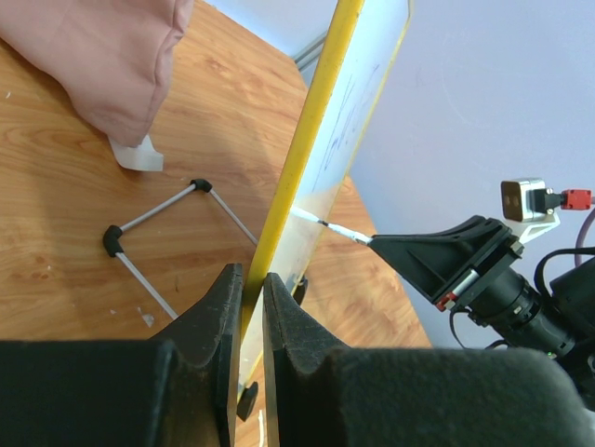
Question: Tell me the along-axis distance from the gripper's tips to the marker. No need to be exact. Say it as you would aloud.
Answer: eighteen centimetres

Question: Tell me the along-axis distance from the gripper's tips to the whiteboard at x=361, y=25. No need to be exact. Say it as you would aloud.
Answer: three centimetres

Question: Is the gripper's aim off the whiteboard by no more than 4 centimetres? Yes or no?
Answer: no

